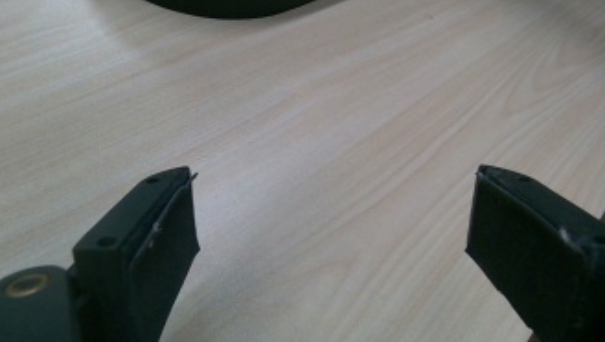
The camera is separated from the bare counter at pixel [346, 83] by 8.2 in.
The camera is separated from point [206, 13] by 7.9 in.
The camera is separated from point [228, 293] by 5.5 in.
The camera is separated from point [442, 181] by 7.6 in.
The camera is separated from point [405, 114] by 8.2 in.
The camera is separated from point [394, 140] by 7.8 in.
